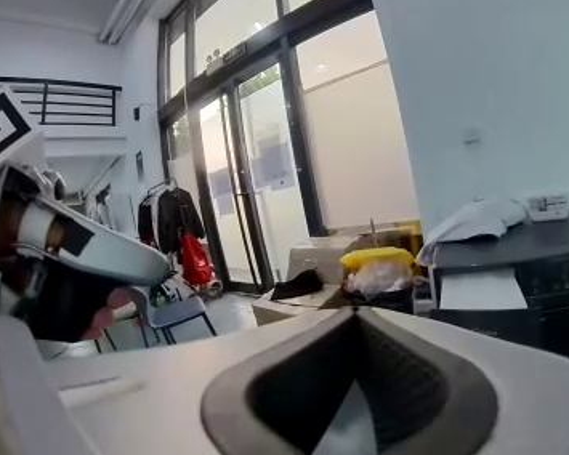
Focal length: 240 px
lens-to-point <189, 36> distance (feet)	8.9
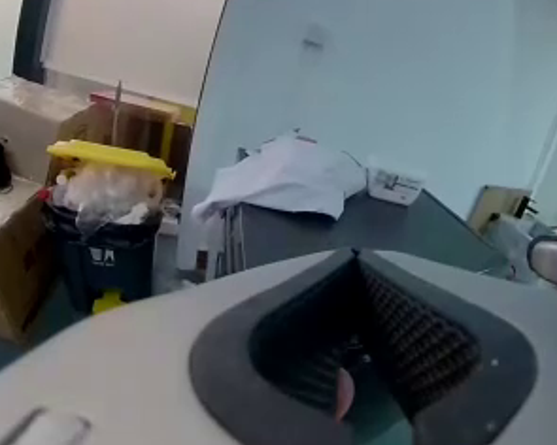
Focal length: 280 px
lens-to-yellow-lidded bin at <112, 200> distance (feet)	2.8
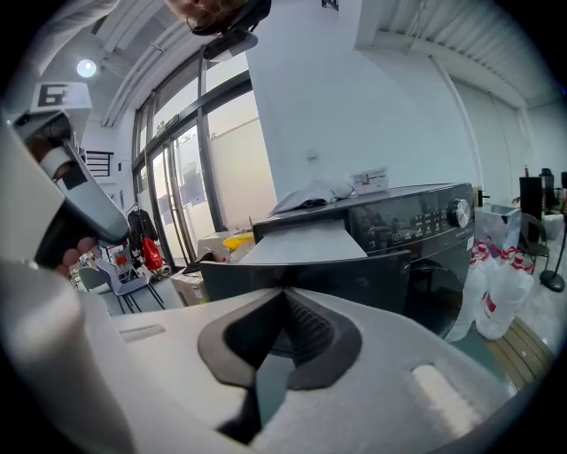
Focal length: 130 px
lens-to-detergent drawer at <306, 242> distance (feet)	0.7
